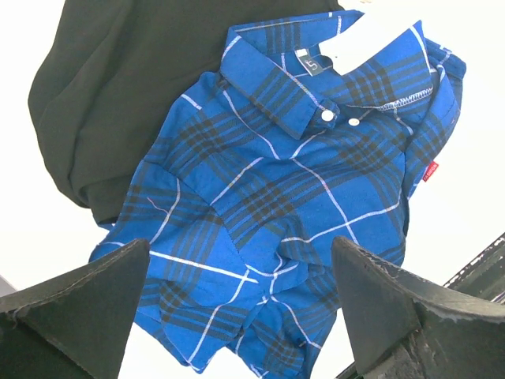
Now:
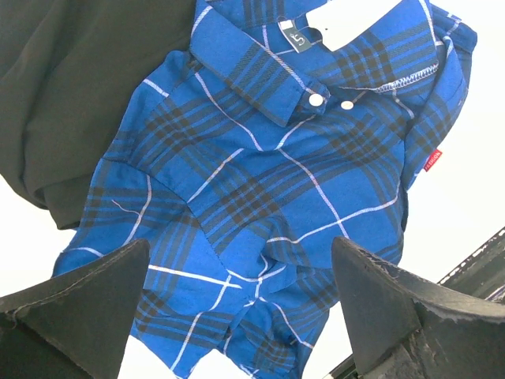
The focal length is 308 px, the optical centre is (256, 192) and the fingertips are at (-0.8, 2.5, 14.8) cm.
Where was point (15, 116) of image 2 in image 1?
[71, 123]
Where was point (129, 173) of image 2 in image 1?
[163, 175]
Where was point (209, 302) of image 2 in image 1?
[228, 294]
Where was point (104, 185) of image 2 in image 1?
[142, 184]
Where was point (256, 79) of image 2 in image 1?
[276, 97]
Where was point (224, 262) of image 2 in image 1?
[243, 257]
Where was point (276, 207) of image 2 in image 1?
[292, 207]
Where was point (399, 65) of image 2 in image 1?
[399, 88]
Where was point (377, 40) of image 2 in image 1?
[380, 66]
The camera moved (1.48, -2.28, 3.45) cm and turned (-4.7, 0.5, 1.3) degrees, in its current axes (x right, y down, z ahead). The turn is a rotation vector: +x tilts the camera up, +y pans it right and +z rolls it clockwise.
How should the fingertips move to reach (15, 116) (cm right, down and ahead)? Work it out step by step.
In image 1: (71, 123)
Lens distortion: small
With the camera's turn undone = (71, 123) rotated by (4.7, -0.5, -1.3) degrees = (61, 100)
Shift in x = 61 - 15 = 46 px
Pixels from centre = 61 - 256 = -195 px
Depth = (focal length * move right - pixels from centre * move ahead) / shift = (308 * 1.48 - (-195) * 3.45) / 46 = (455.84 - (-672.75)) / 46 = 1128.59 / 46 = 24.5 cm
Right of the camera ≈ -19.5 cm
Down from the camera ≈ -6.1 cm
From the fingertips = (right, down, depth) - fingertips = (-19.5, -6.1, 24.5) - (-0.8, 2.5, 14.8) = (-18.7, -8.6, 9.7) cm
Between the fingers? no
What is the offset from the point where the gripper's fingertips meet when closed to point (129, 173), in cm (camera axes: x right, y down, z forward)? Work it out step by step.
In image 1: (163, 175)
Lens distortion: small
With the camera's turn undone = (163, 175) rotated by (4.7, -0.5, -1.3) degrees = (159, 152)
Shift in x = 159 - 129 = 30 px
Pixels from centre = 159 - 256 = -97 px
Depth = (focal length * move right - pixels from centre * move ahead) / shift = (308 * 1.48 - (-97) * 3.45) / 30 = (455.84 - (-334.65)) / 30 = 790.49 / 30 = 26.3 cm
Right of the camera = (x - centre x) * depth / focal length = (129 - 256) * 26.3 / 308 = -10.8 cm
Down from the camera = (y - centre y) * depth / focal length = (173 - 192) * 26.3 / 308 = -1.6 cm
From the fingertips = (right, down, depth) - fingertips = (-10.8, -1.6, 26.3) - (-0.8, 2.5, 14.8) = (-10.0, -4.1, 11.5) cm
Between the fingers? no
